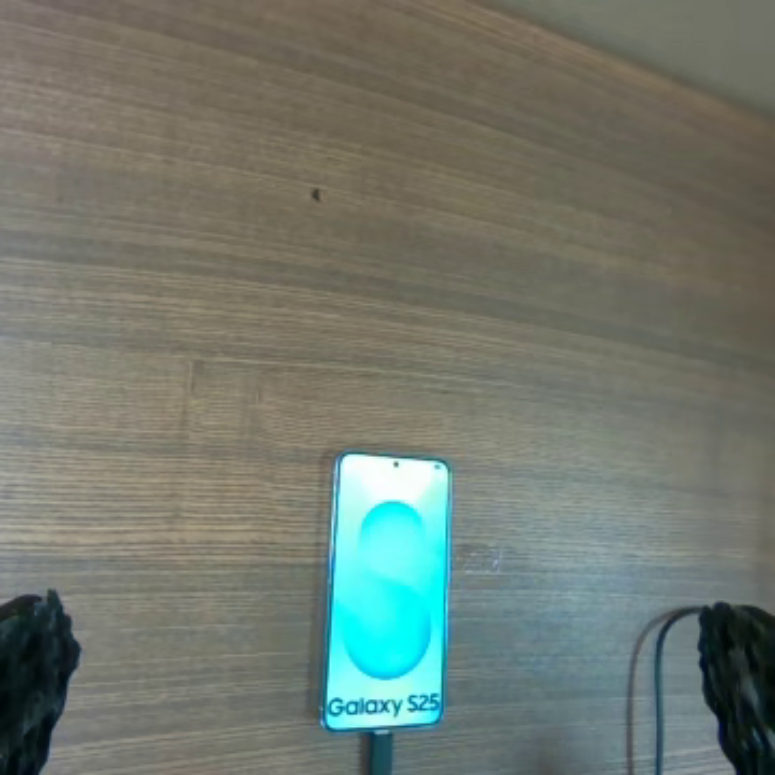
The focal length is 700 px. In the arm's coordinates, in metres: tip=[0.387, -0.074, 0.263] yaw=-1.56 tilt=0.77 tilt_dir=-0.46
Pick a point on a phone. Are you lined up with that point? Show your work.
Phone: at (392, 491)
Going straight down, the gripper lands at: (169, 564)
Offset right in the image ≈ 0.116 m
Offset up in the image ≈ 0.040 m
Image right, in the arm's axes = (cos(yaw), sin(yaw)) = (cos(-1.56), sin(-1.56)) = (0.011, -1.000)
Image up, in the arm's axes = (-sin(yaw), cos(yaw)) = (1.000, 0.011)
Move = offset right · image right + offset up · image up = 0.116 · (0.011, -1.000) + 0.040 · (1.000, 0.011) = (0.041, -0.116) m
Target = tip + move = (0.387, -0.074) + (0.041, -0.116) = (0.428, -0.190) m
Length of the move = √(0.041² + (-0.116)²) = 0.123 m
Lined up (within 0.02 m)? 0.123 ≥ 0.02, so no
